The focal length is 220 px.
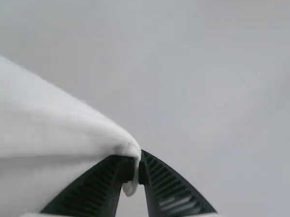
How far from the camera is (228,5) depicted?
32.2 cm

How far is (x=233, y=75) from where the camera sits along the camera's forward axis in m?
0.311

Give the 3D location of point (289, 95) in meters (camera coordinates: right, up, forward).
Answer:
(0.210, 0.019, 0.316)

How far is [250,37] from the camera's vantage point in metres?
0.320

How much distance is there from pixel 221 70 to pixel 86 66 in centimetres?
18.8

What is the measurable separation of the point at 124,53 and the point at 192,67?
9.7 centimetres

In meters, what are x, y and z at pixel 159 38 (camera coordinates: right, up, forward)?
(0.020, 0.099, 0.307)

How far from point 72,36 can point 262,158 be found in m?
0.310

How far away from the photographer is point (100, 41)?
0.299 metres

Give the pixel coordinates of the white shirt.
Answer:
(42, 134)

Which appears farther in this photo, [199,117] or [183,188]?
[199,117]

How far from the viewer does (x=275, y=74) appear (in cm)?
31.7

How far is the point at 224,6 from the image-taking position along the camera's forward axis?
0.321 m

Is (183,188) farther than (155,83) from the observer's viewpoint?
No

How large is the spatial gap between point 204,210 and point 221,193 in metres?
0.237

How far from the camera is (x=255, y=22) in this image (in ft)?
1.059

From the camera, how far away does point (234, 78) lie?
0.310m
